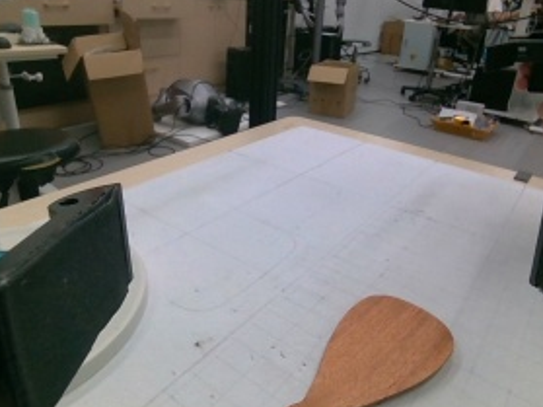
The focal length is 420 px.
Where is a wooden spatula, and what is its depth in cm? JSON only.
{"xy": [390, 349], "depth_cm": 29.3}
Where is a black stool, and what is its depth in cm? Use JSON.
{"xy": [22, 154], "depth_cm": 108.2}
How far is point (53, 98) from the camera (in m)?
2.529
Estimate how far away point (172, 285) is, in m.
0.349
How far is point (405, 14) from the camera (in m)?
5.262
